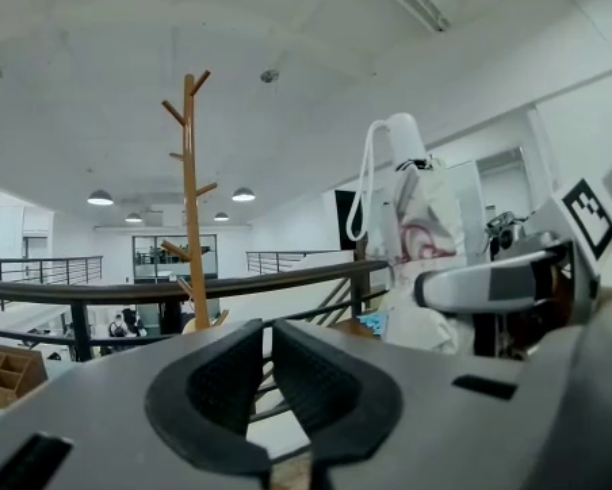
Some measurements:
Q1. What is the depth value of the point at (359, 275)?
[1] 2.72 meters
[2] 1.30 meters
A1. [2] 1.30 meters

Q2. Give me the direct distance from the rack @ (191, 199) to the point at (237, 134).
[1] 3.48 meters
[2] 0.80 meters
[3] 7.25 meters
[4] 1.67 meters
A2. [1] 3.48 meters

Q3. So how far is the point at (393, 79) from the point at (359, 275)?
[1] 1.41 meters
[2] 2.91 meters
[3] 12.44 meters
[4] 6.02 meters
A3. [2] 2.91 meters

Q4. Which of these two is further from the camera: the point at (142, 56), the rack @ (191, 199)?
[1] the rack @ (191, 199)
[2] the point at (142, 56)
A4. [2] the point at (142, 56)

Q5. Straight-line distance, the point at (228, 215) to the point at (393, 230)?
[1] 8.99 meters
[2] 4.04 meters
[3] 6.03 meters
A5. [3] 6.03 meters

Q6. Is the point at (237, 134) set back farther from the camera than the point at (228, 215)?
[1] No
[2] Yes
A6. [1] No

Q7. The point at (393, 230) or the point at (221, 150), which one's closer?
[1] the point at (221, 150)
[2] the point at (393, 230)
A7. [2] the point at (393, 230)

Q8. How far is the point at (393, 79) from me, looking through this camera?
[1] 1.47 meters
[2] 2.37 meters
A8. [2] 2.37 meters

